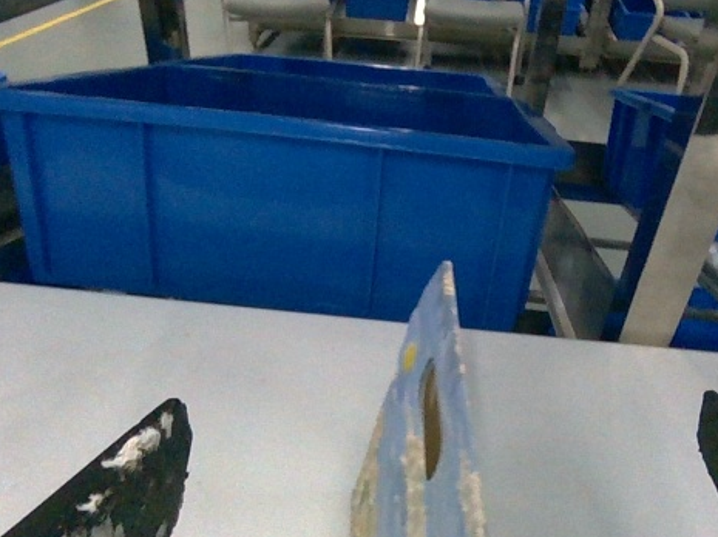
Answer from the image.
Operator: Relative to the claw's center line in the wrist camera, how far up or down is the flower gift bag seen at (420, 513)? Roughly is fine. Tell me briefly.
Robot: Roughly 9 cm down.
Operator: Along the approach direction, how far is the flower gift bag seen at (420, 513) past the fingertips? Roughly is fine. Tell me briefly.
Robot: Around 5 cm forward.
